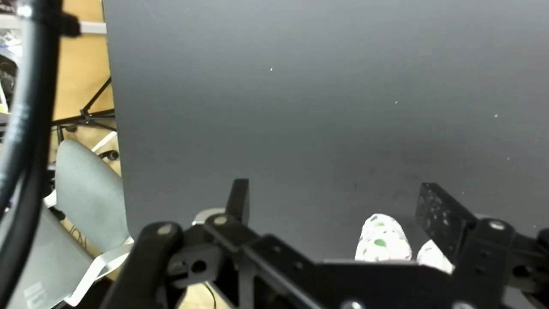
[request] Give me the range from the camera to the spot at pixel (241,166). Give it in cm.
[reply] 60
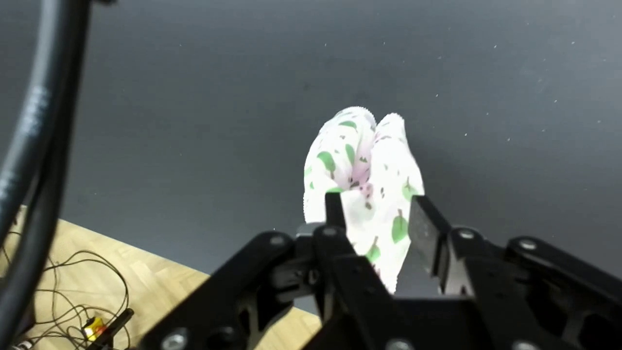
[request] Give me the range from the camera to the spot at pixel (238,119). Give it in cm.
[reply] 46
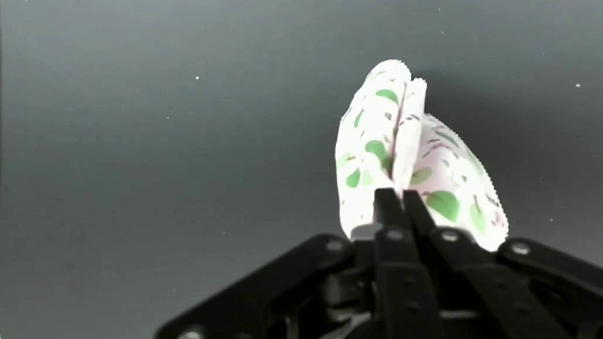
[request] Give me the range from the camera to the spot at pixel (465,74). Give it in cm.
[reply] 34
